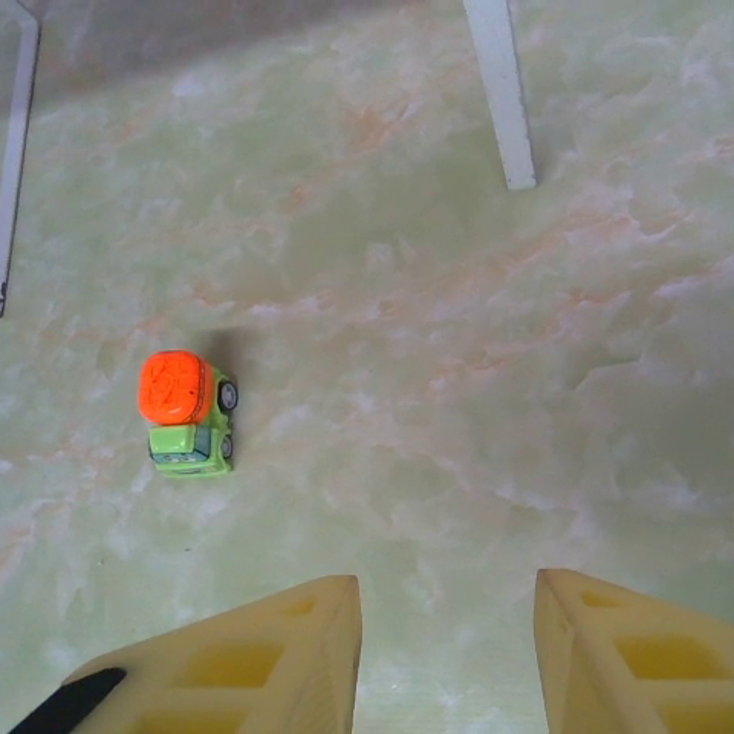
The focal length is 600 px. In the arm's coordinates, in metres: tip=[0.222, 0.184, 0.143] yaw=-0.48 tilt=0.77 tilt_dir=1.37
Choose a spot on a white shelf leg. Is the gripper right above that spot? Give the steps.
White shelf leg: at (502, 92)
Spot straight below the gripper: (542, 573)
Gap right in the picture ≈ 0.006 m, after correcting for the viewing angle (in raw pixels, the point is left of the landing spot)
Gap up in the picture ≈ 0.154 m
Picture right, in the arm's axes = (cos(yaw), sin(yaw)) = (cos(-0.48), sin(-0.48)) = (0.887, -0.462)
Picture up, in the arm's axes = (-sin(yaw), cos(yaw)) = (0.462, 0.887)
Move = gap right × picture right + gap up × picture up = 0.006 × (0.887, -0.462) + 0.154 × (0.462, 0.887) = (0.076, 0.134) m
Target = tip + move = (0.222, 0.184) + (0.076, 0.134) = (0.298, 0.318) m
Length of the move = √(0.076² + 0.134²) = 0.154 m
Lined up (within 0.02 m)? 0.154 ≥ 0.02, so no
